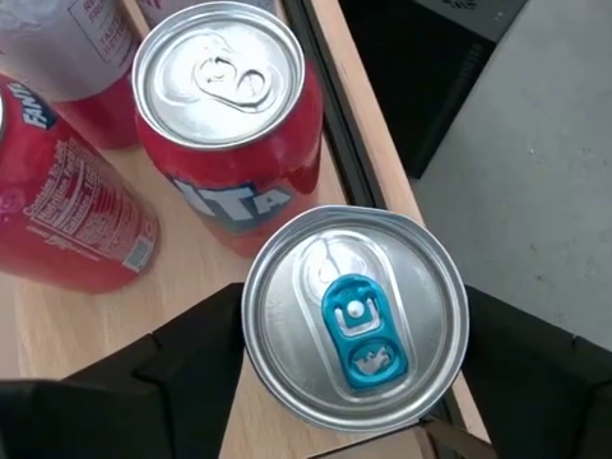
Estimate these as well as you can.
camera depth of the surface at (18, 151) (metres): 0.125
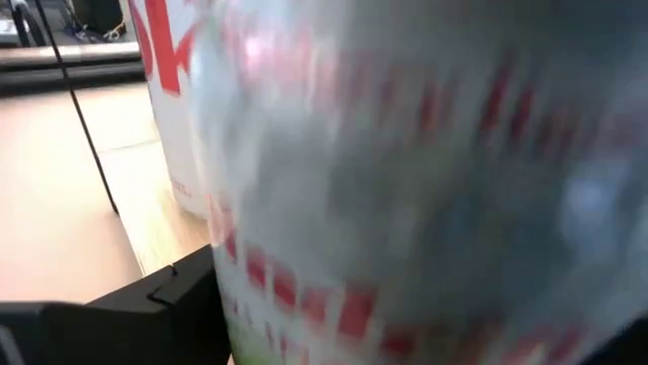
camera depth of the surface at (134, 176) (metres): 0.188
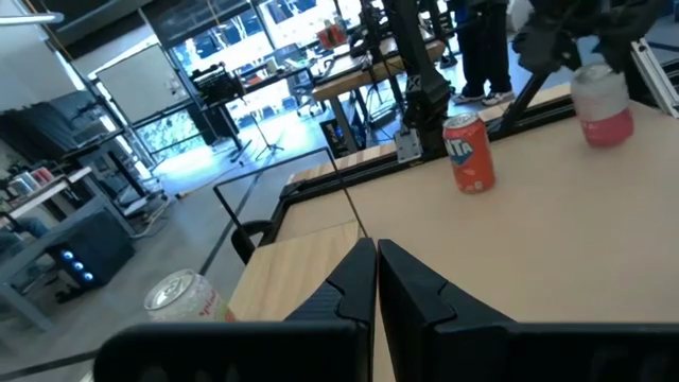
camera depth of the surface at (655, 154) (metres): 0.493
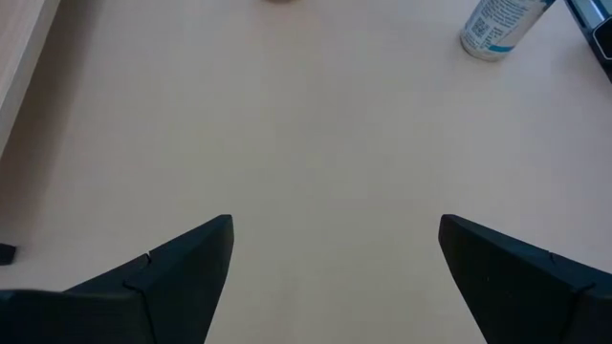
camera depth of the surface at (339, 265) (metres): 0.213
